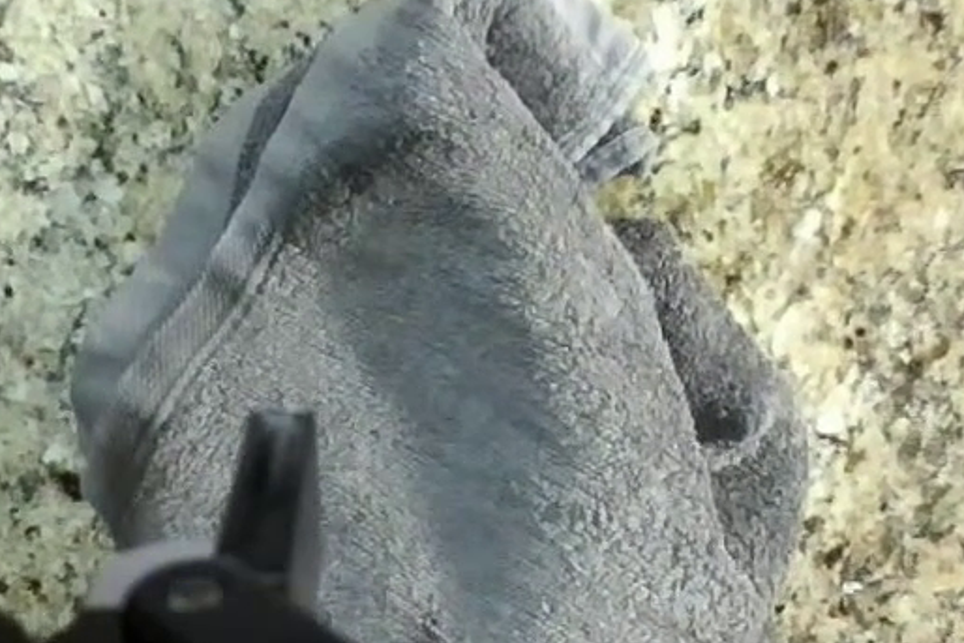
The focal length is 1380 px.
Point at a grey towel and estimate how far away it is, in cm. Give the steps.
Pixel: (387, 284)
Endpoints: (183, 191), (804, 472)
Size in the image = √((804 − 183)² + (472 − 191)²) = 682 px
Real size ≈ 22.2 cm
Distance = focal length × real size ÷ size in the image = 1380 × 22.2 ÷ 682 = 44.9 cm
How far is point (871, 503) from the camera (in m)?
0.51
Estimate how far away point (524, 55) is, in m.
0.42
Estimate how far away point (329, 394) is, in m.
0.41
